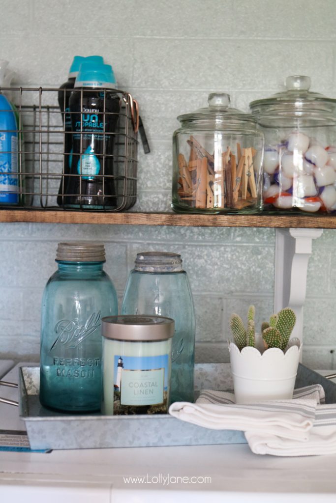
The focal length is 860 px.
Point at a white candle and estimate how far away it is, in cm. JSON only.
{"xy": [136, 363], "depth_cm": 109.0}
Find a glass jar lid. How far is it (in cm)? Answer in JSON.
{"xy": [217, 114], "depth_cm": 129.1}
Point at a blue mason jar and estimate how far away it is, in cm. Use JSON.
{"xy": [75, 327], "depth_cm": 119.6}
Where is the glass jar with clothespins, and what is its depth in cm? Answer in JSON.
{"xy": [217, 160], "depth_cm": 127.1}
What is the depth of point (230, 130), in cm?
129.3
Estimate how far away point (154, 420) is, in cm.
108.0
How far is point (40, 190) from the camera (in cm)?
141.5
